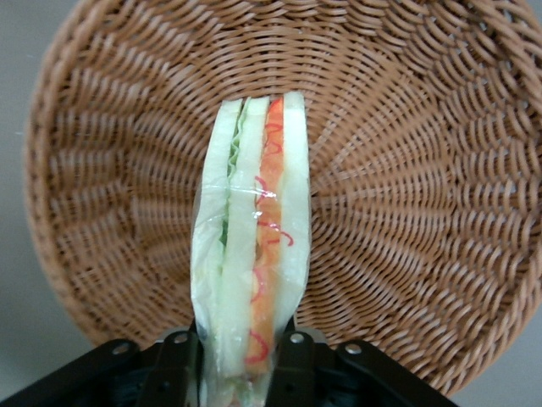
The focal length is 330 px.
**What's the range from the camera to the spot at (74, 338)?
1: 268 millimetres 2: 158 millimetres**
1

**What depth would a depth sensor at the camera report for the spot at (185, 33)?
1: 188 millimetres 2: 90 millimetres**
1

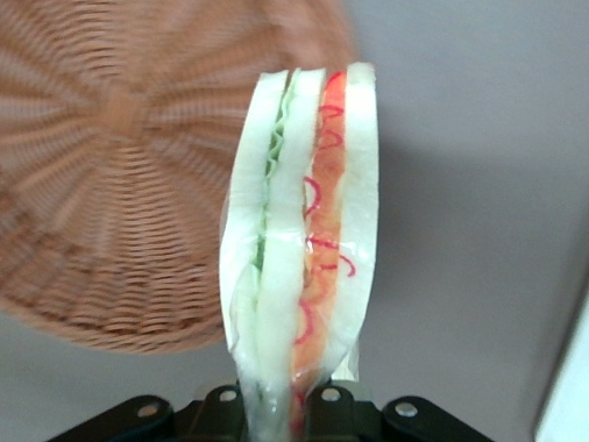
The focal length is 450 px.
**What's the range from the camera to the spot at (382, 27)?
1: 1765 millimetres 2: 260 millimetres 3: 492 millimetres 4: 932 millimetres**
2

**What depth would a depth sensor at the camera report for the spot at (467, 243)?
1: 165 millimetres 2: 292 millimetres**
2

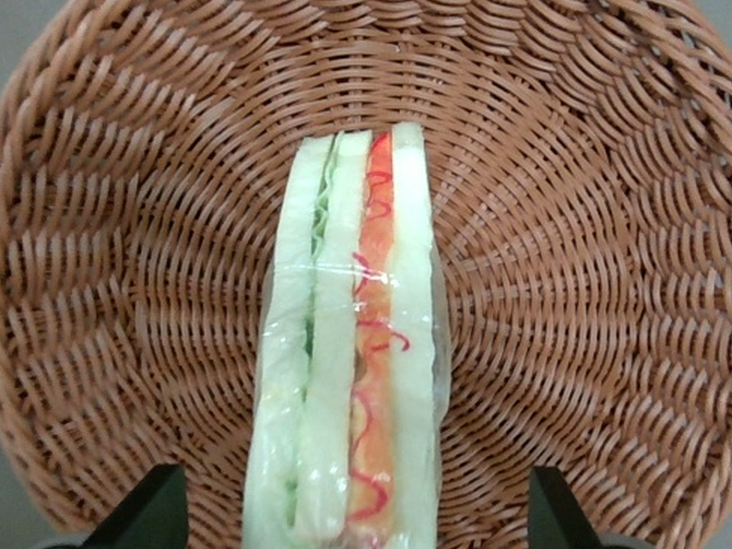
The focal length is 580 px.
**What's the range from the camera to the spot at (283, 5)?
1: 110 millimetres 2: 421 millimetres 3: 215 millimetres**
3

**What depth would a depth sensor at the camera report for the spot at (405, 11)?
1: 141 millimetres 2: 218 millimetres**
2

